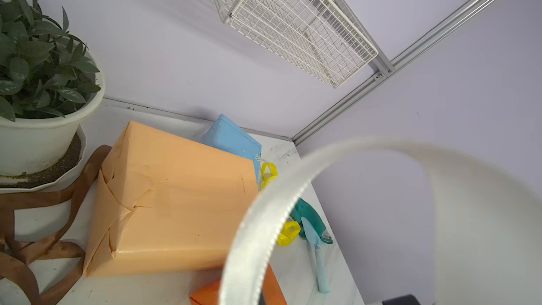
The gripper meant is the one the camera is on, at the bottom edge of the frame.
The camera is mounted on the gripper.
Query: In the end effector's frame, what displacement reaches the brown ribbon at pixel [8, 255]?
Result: 10.9 inches left, 5.0 inches down, 5.2 inches forward
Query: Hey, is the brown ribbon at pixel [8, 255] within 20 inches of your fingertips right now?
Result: yep
